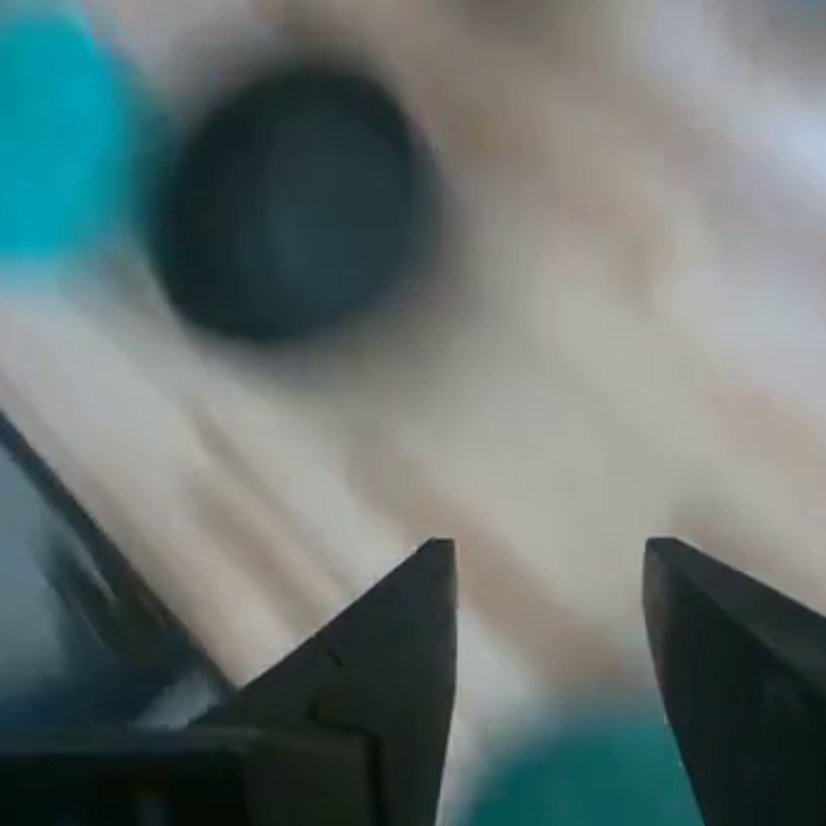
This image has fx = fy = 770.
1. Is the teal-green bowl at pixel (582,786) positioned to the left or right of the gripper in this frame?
right
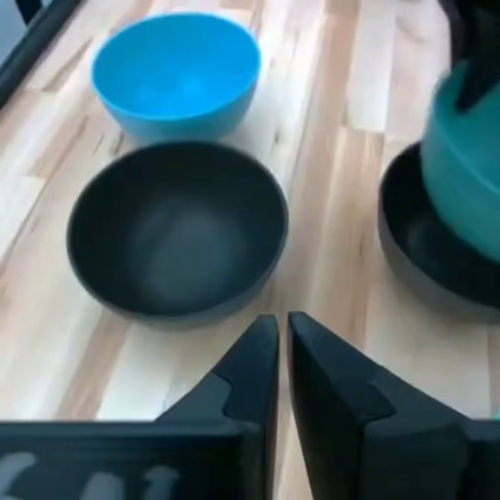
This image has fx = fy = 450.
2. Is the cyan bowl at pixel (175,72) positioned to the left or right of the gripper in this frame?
left
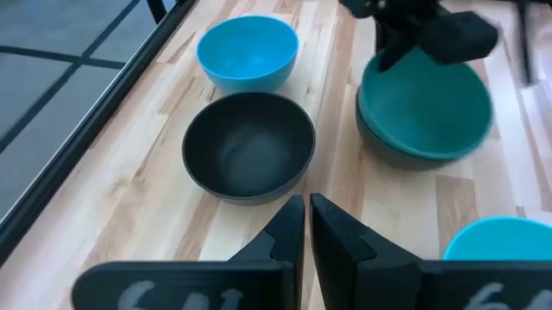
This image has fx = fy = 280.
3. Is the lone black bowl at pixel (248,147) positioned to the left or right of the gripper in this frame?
left
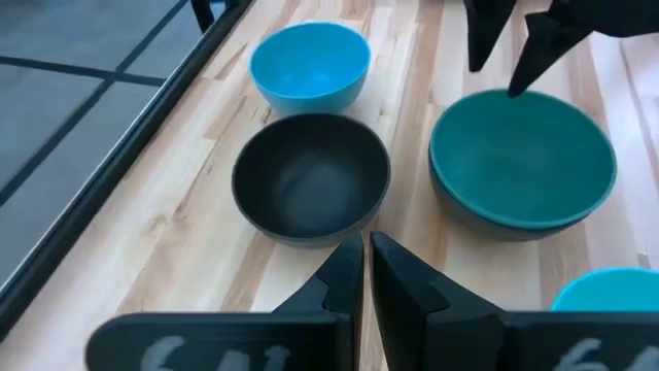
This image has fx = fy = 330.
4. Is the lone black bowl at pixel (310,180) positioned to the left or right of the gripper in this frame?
left
